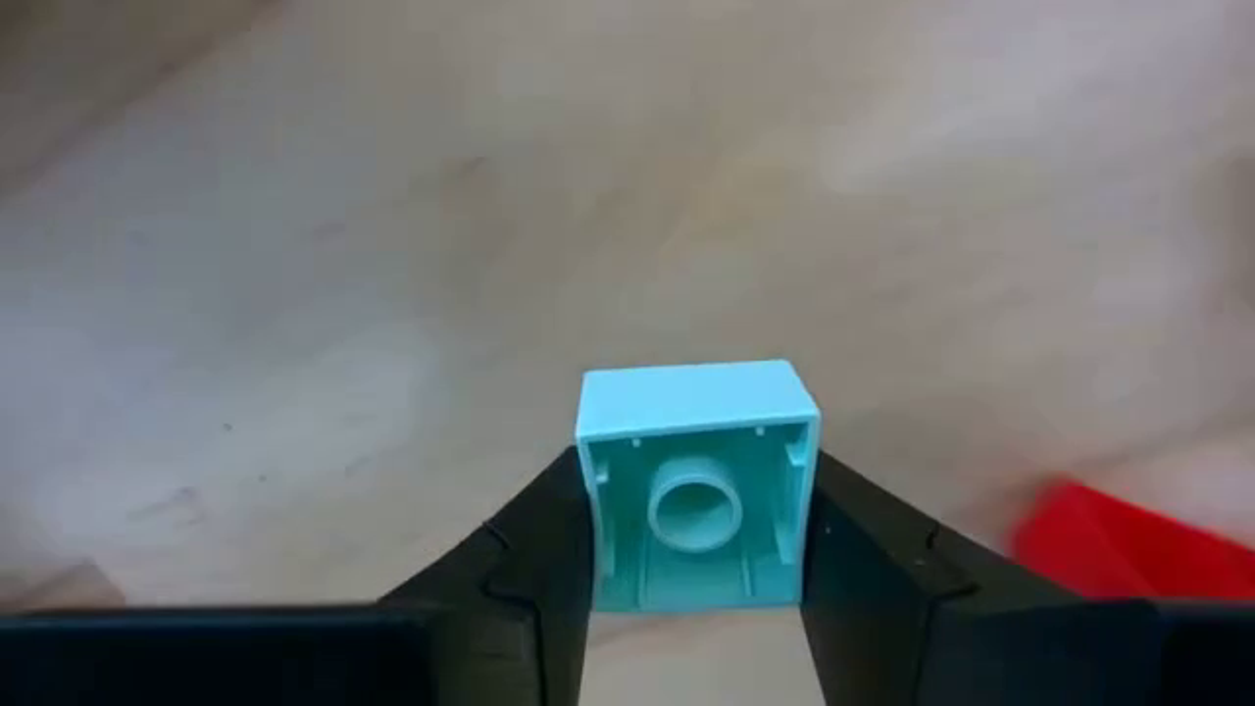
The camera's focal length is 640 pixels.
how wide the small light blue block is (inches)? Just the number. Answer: 1.2
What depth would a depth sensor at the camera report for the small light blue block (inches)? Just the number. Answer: 3.6
